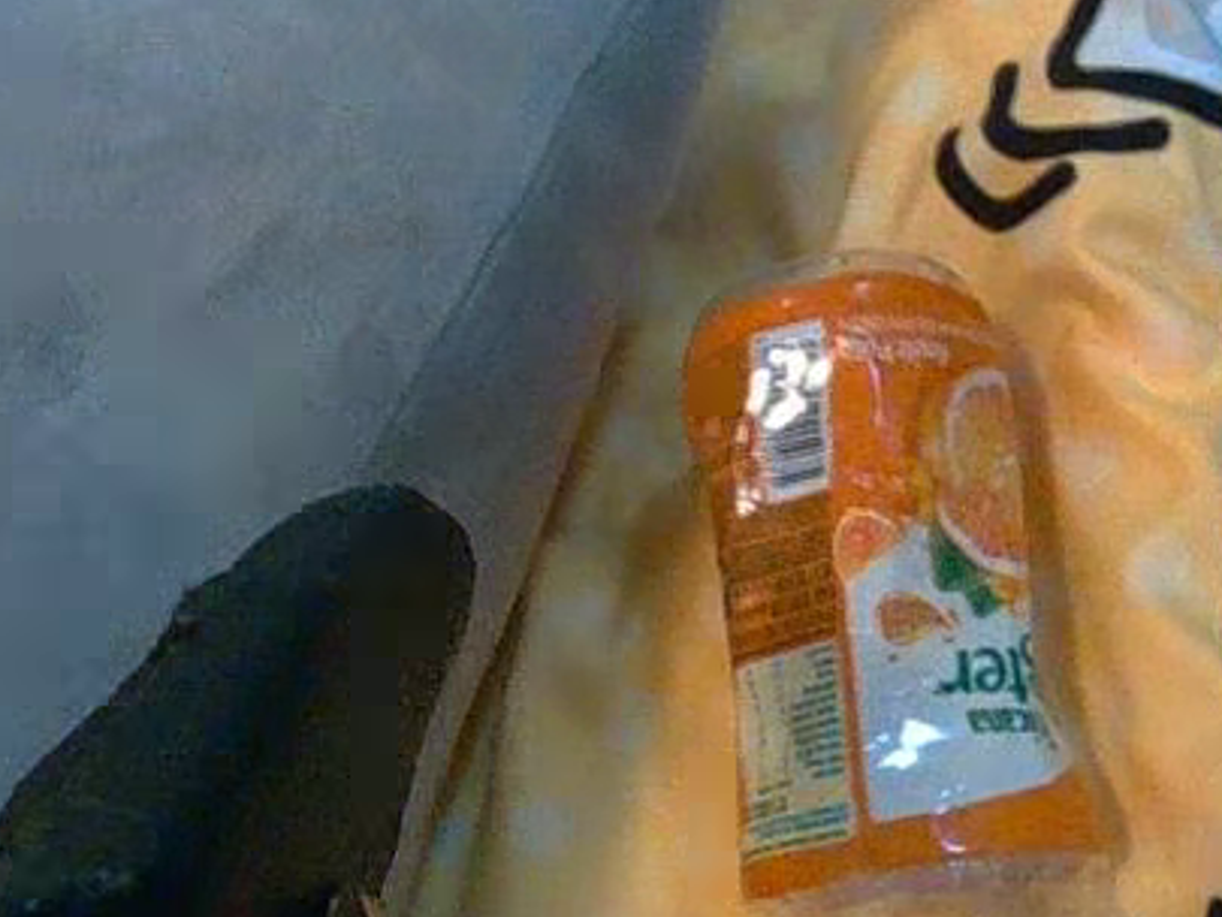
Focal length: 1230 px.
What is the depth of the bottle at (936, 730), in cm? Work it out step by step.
True size ≈ 4.7 cm
Opposite edges: (742, 769), (1049, 709)
Size in the image = √((1049 - 742)² + (769 - 709)²) = 313 px
Distance = focal length × true size / size in the image = 1230 × 4.7 / 313 = 18.5 cm
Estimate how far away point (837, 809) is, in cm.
17.7
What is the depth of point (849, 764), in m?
0.178
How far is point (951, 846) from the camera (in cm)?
17.1
